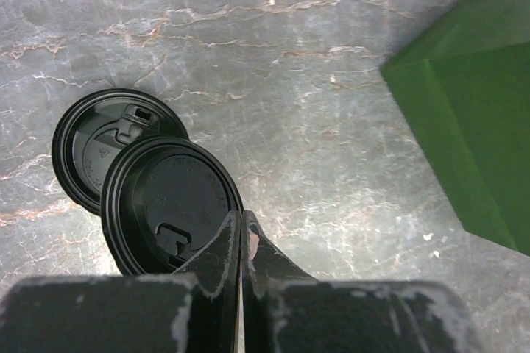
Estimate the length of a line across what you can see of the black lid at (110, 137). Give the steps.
True span ≈ 8.8 cm
Edge pixels: (59, 182), (156, 99)
Apparent span = √((156 - 59)² + (182 - 99)²) = 128 px
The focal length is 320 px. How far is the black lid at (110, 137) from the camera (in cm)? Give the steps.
Depth = focal length · true span / apparent span = 320 · 8.8 / 128 = 22.0 cm
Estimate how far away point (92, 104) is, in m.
0.218
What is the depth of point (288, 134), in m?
0.272
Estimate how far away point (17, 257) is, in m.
0.236
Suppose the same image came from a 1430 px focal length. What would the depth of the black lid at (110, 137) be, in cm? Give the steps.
Depth = focal length · true span / apparent span = 1430 · 8.8 / 128 = 98.3 cm
